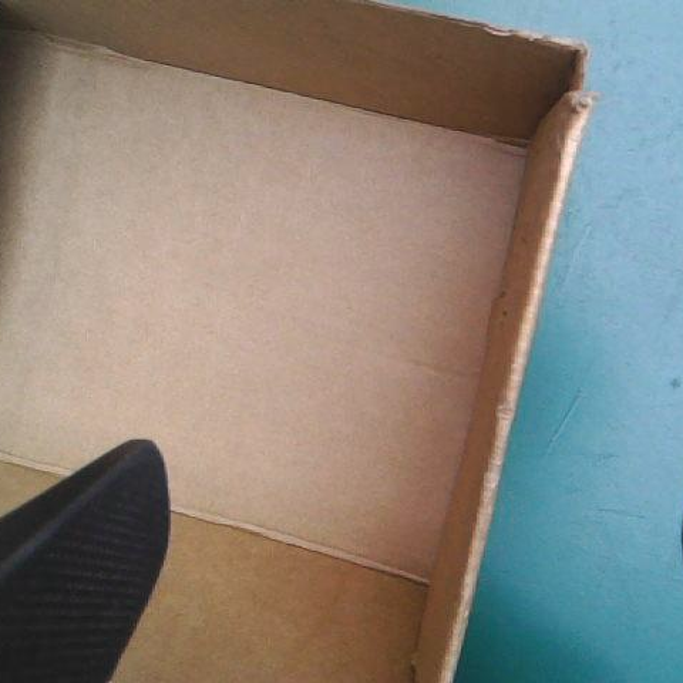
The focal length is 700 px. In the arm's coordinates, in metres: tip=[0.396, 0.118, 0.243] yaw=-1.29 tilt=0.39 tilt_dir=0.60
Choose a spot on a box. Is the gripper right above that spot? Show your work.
Box: pixel (266, 219)
Where the gripper would land: (473, 395)
Error right in the picture: about -0.085 m
Error up in the picture: about 0.068 m
Picture right, in the arm's axes = (cos(yaw), sin(yaw)) = (cos(-1.29), sin(-1.29)) = (0.277, -0.961)
Picture up, in the arm's axes = (-sin(yaw), cos(yaw)) = (0.961, 0.277)
Move = error right * picture right + error up * picture up = -0.085 * (0.277, -0.961) + 0.068 * (0.961, 0.277) = (0.042, 0.101) m
Goal = tip + move = (0.396, 0.118) + (0.042, 0.101) = (0.438, 0.219) m
Distance to move = sqrt(0.042^2 + 0.101^2) = 0.109 m
Lined up (within 0.02 m)? 0.109 >= 0.02, so no
